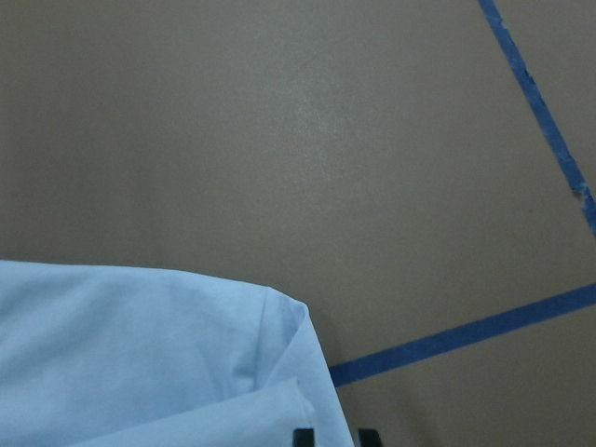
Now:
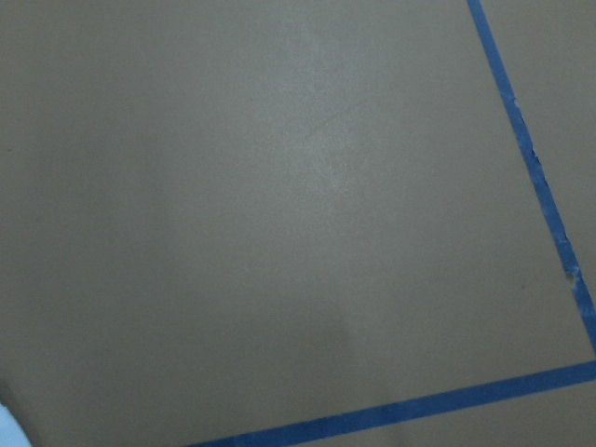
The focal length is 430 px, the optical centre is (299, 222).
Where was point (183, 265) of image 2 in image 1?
[173, 226]
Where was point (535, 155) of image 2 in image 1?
[528, 76]
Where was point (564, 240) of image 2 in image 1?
[568, 159]
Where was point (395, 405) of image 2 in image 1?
[410, 344]
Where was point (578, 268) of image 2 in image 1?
[586, 185]
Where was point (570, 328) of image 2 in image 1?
[583, 247]
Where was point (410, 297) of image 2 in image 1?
[414, 233]
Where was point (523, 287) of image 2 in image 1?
[531, 210]
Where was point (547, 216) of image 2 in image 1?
[547, 136]
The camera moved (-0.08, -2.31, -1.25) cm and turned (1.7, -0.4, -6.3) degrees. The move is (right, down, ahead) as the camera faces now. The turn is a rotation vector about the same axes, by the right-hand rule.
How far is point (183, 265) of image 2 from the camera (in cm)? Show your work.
Same point in image 1: (173, 226)
Lens distortion: small
With the camera's turn undone = (173, 226) rotated by (-1.7, 0.4, 6.3) degrees = (176, 225)
Shift in y = 225 - 265 = -40 px
Pixels from centre = 225 - 222 = 3 px
Depth = (focal length * move down - pixels from centre * move ahead) / shift = (430 * (-2.31) - 3 * (-1.25)) / (-40) = (-993.3 - (-3.75)) / (-40) = -989.55 / (-40) = 24.7 cm
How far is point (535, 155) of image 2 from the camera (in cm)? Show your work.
Same point in image 1: (528, 76)
Lens distortion: small
With the camera's turn undone = (528, 76) rotated by (-1.7, 0.4, 6.3) degrees = (544, 115)
Shift in y = 115 - 155 = -40 px
Pixels from centre = 115 - 222 = -107 px
Depth = (focal length * move down - pixels from centre * move ahead) / shift = (430 * (-2.31) - (-107) * (-1.25)) / (-40) = (-993.3 - 133.75) / (-40) = -1127.05 / (-40) = 28.2 cm
